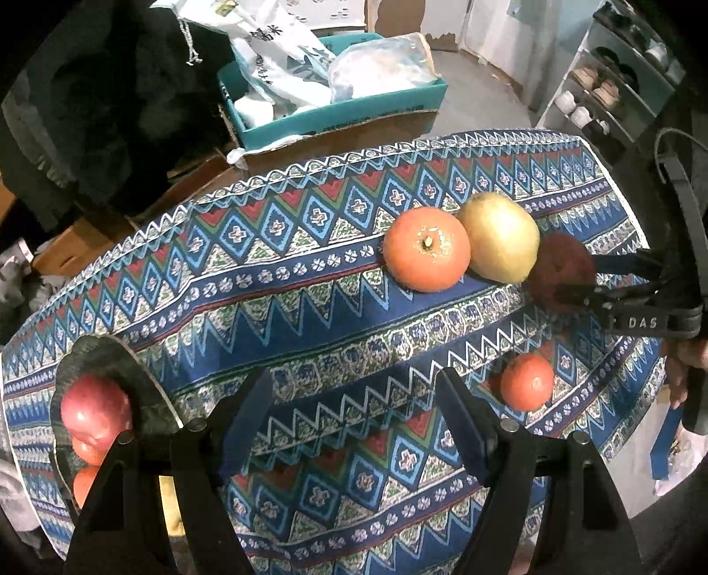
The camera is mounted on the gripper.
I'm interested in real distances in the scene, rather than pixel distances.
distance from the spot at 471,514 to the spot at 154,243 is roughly 37.3cm
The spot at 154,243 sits 21.0cm from the camera.
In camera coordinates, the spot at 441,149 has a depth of 23.5cm.
